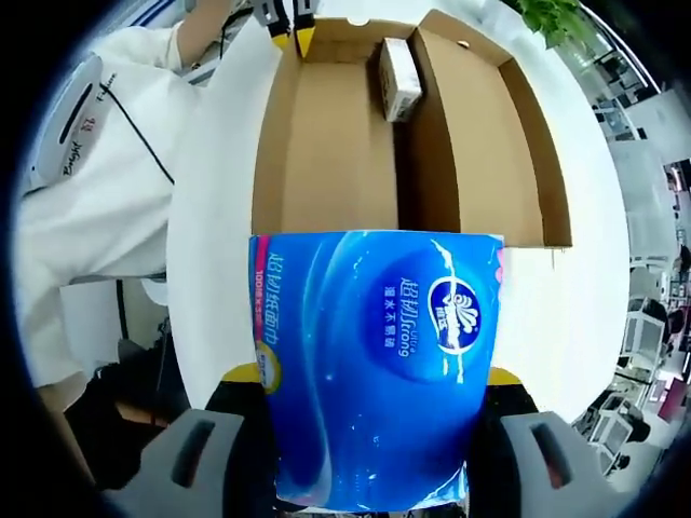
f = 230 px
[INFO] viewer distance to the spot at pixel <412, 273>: 6.6 cm.
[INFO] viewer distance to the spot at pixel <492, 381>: 7.4 cm.
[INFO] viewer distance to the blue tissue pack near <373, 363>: 6.1 cm.
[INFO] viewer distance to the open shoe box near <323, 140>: 23.6 cm.
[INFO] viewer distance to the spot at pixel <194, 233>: 21.9 cm.
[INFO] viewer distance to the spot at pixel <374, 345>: 6.2 cm.
